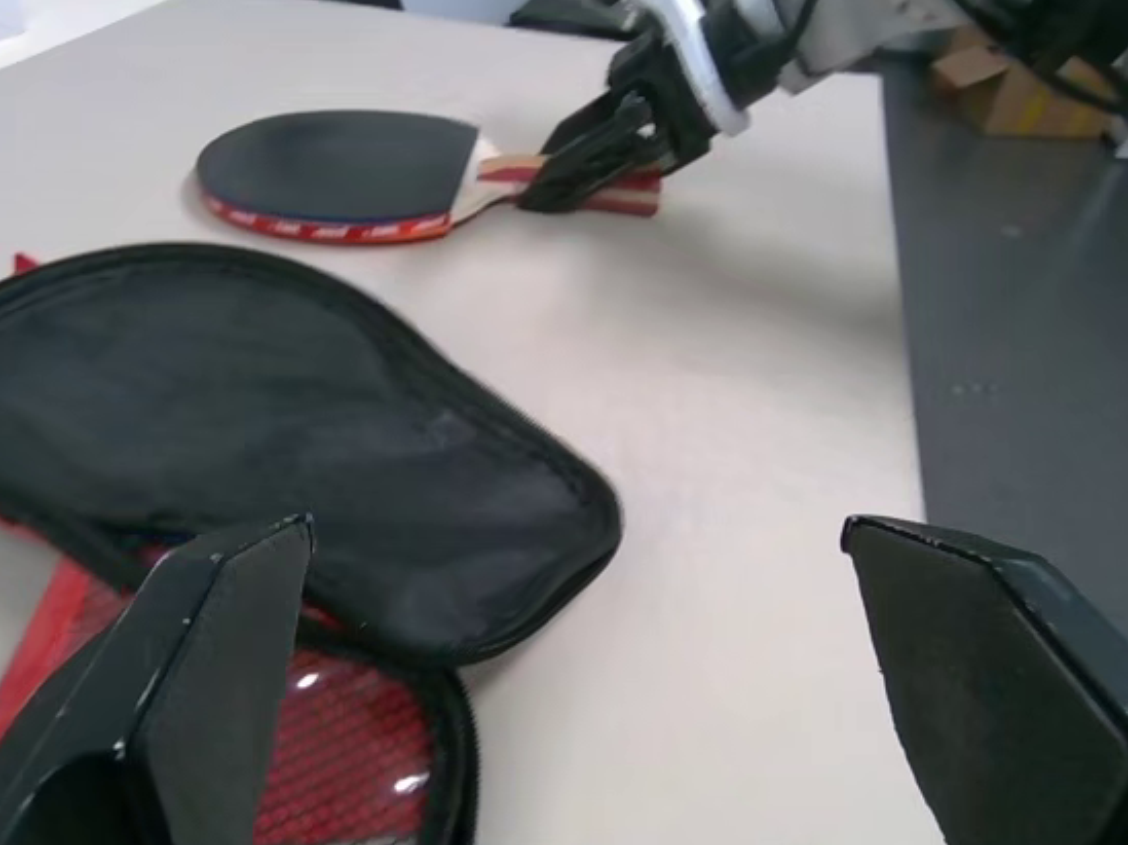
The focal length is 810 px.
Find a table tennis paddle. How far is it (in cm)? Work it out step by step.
Position in the image: (348, 175)
Edge pixels: (198, 177), (533, 177)
Size in the image = 533 - 198 = 335 px
Actual size ≈ 18.5 cm
Distance from the camera = focal length × actual size / size in the image = 810 × 18.5 / 335 = 44.7 cm
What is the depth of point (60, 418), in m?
0.280
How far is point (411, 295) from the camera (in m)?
0.376
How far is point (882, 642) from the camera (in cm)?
9.7
